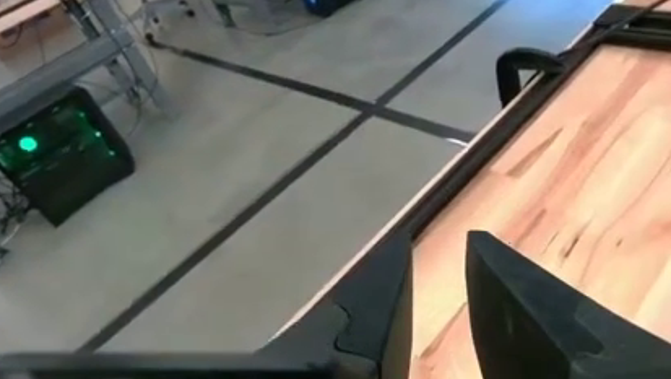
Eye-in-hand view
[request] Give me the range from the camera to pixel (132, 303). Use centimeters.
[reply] 206.7 centimeters
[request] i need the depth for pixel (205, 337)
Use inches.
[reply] 71.0 inches
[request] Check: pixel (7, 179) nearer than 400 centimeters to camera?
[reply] yes
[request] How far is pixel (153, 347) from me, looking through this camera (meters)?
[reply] 1.856 meters
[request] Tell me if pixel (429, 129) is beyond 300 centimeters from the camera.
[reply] no
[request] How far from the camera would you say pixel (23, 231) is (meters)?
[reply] 2.742 meters
